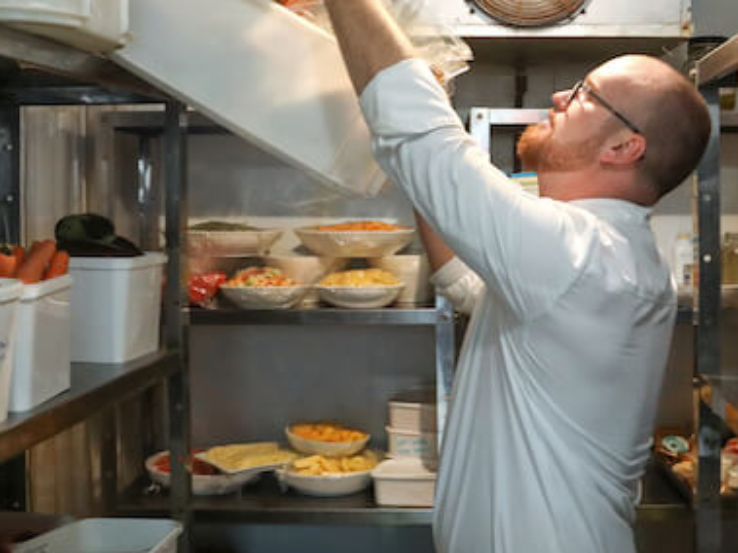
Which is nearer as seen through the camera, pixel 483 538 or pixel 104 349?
pixel 483 538

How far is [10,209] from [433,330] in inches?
58.7

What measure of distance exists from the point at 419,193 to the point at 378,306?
1.37m

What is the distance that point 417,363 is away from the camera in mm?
3261

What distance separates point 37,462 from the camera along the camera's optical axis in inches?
103

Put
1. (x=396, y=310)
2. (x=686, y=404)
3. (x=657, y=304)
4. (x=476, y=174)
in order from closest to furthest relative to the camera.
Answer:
(x=476, y=174) < (x=657, y=304) < (x=396, y=310) < (x=686, y=404)

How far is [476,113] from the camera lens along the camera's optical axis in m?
2.67

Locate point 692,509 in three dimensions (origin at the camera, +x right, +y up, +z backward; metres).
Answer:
(0.94, -0.68, -2.61)

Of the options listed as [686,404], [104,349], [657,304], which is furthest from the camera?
[686,404]

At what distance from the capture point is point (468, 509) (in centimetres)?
167

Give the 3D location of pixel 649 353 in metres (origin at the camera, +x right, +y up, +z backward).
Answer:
(0.52, -0.14, -1.65)

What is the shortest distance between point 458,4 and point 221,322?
1.15 meters

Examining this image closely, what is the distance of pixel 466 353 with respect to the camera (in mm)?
1781

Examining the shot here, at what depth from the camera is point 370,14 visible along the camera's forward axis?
139cm

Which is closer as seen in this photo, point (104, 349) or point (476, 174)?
point (476, 174)

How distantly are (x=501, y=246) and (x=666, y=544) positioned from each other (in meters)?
2.17

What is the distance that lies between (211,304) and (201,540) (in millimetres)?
998

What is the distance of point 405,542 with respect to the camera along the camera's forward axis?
3.24 meters

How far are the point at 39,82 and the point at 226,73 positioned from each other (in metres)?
0.68

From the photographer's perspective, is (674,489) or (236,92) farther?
(674,489)

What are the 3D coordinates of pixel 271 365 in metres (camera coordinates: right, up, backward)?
(-0.34, -0.31, -3.32)

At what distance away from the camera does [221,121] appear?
1511 mm

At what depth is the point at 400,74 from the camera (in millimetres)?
1350
